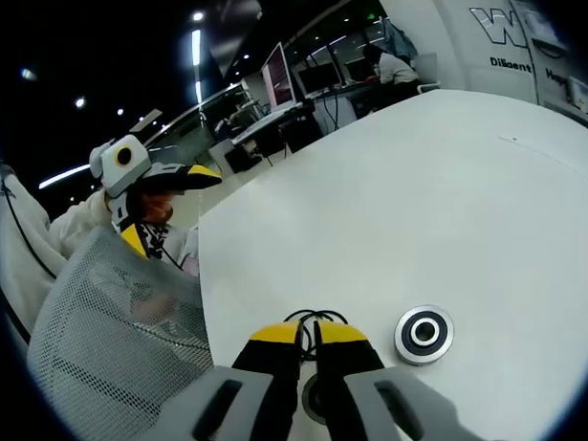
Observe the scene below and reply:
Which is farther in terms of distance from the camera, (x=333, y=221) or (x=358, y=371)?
(x=333, y=221)

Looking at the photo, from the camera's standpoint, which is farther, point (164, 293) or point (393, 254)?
point (164, 293)

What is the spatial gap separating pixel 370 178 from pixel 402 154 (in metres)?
0.090

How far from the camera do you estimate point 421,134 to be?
1.093ft

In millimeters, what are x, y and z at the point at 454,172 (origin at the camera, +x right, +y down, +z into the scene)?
(218, -67, 207)

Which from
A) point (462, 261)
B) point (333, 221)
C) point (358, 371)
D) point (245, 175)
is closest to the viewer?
point (358, 371)

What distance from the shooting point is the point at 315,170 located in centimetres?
39.1

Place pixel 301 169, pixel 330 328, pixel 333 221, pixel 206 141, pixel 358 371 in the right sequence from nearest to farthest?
pixel 358 371 → pixel 330 328 → pixel 333 221 → pixel 301 169 → pixel 206 141

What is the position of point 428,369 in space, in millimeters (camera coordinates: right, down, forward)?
(86, 96, 81)

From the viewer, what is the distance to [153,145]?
14.445 ft

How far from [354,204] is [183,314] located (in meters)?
0.266

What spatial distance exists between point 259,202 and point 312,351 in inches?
11.80

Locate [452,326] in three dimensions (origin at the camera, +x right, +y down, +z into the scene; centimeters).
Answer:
(9.7, 6.5, 8.3)

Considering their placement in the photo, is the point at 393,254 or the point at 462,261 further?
the point at 393,254

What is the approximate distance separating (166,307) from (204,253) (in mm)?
142

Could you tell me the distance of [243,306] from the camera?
20.1 cm

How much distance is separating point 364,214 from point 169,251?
2.219 ft

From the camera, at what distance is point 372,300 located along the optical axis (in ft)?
0.476

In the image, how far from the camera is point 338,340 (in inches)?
3.15

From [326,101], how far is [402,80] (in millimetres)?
899

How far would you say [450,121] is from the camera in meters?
0.330

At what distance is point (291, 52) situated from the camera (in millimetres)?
3599

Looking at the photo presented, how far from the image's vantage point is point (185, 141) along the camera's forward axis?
449.6 centimetres
